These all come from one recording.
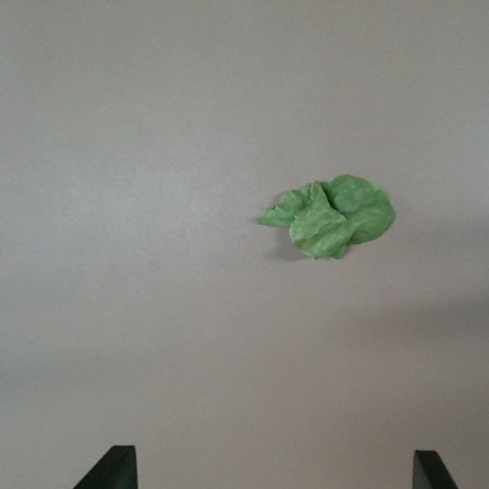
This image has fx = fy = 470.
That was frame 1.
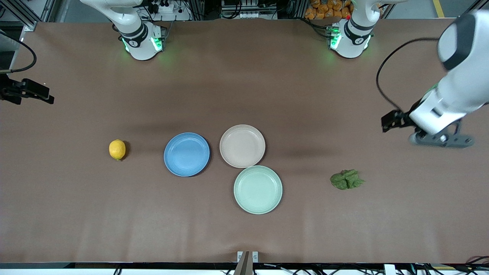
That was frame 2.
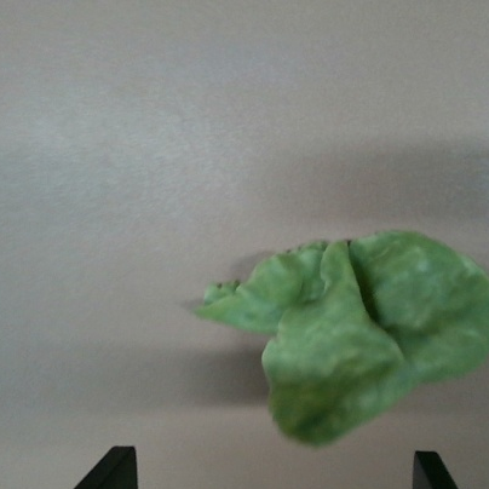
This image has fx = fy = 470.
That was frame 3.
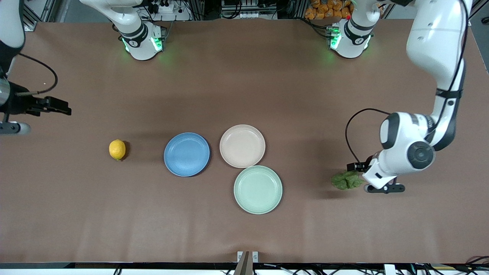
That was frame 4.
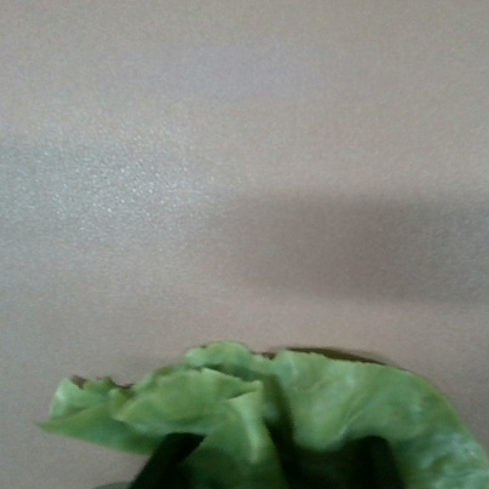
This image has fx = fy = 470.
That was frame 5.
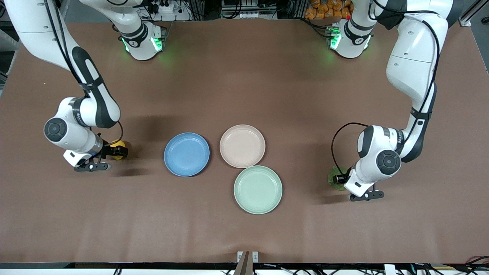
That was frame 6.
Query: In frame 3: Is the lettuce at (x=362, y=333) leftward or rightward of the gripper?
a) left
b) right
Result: b)
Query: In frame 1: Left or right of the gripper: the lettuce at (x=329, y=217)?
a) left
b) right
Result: b)
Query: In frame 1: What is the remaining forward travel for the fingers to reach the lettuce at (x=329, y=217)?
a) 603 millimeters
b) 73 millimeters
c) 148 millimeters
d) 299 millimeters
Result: d)
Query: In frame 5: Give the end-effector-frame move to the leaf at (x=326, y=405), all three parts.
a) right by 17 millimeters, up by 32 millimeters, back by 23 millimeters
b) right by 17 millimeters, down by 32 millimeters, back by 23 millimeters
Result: a)
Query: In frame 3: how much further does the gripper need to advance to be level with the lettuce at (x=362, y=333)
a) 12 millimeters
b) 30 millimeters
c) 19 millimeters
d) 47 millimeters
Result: b)
